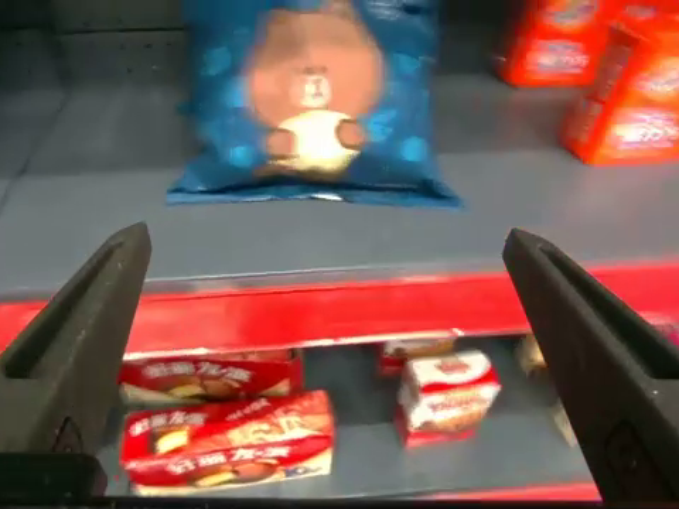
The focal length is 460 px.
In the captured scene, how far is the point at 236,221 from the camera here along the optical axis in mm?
310

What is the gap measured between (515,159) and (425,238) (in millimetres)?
137

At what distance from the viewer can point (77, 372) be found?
0.259ft

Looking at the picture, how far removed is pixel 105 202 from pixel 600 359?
0.314m

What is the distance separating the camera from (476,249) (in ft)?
1.018

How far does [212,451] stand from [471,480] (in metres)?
0.323

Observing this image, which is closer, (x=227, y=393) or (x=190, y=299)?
(x=190, y=299)

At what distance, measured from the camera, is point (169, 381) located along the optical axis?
1.912ft

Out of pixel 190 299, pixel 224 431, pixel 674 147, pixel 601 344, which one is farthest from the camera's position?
pixel 224 431

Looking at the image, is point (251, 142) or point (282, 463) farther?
point (282, 463)

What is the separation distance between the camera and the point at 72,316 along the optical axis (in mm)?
87

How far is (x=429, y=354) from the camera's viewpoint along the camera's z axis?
2.142ft

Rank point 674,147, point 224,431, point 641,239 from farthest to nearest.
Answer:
point 224,431, point 674,147, point 641,239

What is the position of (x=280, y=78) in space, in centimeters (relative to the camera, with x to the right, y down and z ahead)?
(-3.5, -10.6, 27.7)

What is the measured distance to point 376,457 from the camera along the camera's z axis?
59.8 cm

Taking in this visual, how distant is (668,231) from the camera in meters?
0.334

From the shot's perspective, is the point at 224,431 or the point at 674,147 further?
the point at 224,431

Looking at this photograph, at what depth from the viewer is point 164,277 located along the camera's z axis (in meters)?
0.268

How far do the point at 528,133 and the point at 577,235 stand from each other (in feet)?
0.455

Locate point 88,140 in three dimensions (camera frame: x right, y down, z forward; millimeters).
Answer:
(-210, -96, 375)

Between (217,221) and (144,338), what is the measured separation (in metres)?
0.089

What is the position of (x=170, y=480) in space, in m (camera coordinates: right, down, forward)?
(-0.190, 0.254, 0.511)

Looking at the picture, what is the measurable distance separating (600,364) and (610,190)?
0.326 metres
